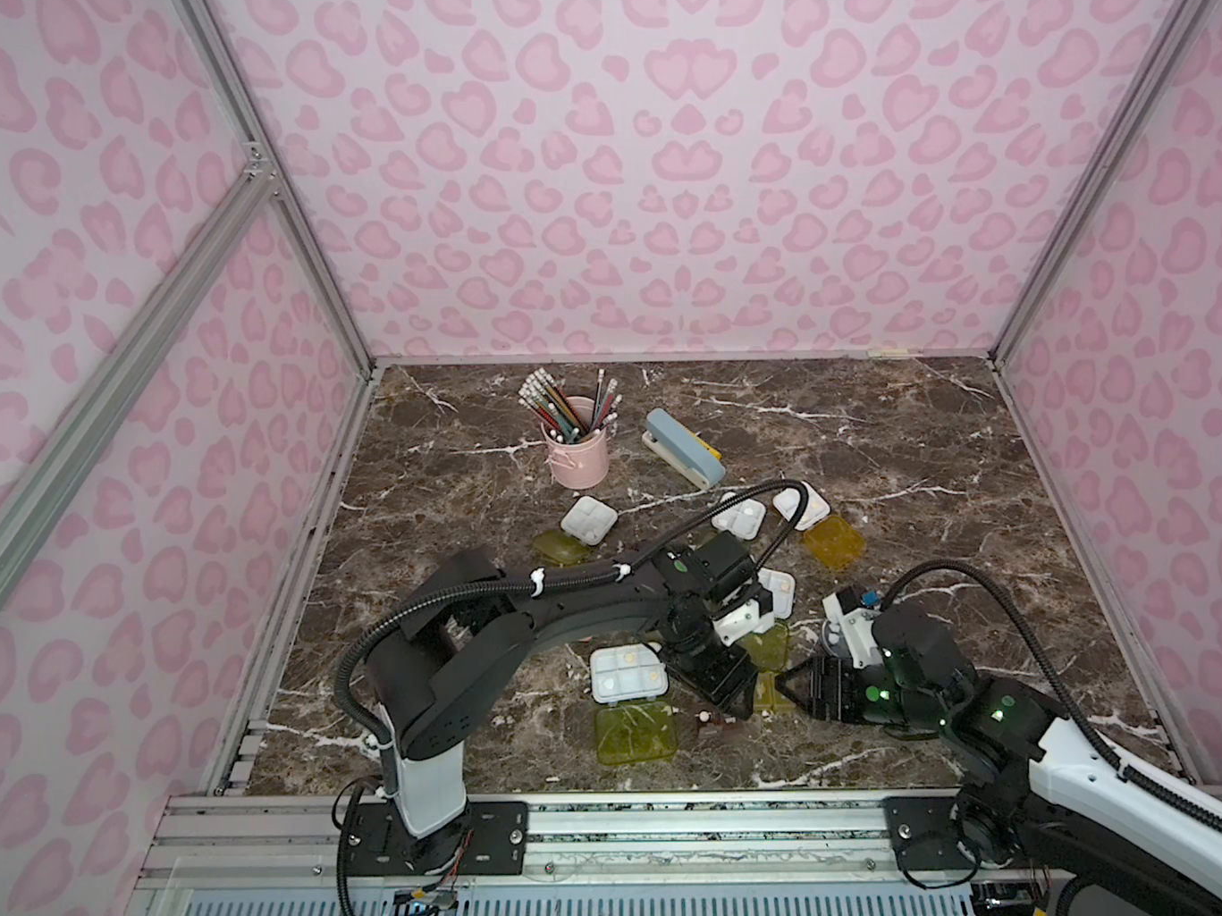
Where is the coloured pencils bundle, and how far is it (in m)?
(567, 422), 1.021 m
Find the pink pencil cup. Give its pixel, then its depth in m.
(579, 452), 0.988 m
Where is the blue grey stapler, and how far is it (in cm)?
(678, 443), 105.2 cm
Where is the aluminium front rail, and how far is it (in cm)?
(789, 856), 73.9 cm
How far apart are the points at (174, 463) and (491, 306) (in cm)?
54.3
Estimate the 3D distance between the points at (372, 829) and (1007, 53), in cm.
122.6
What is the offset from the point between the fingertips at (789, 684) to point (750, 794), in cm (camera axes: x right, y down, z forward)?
-5.1, 12.0, -2.1
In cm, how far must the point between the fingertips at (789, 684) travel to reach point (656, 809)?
21.1
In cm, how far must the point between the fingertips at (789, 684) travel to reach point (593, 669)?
25.0
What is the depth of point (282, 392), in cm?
103.4
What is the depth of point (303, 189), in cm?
101.3
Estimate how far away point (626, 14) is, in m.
0.85
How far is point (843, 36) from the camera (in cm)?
86.2
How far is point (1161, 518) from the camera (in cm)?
91.4
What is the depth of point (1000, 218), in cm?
105.6
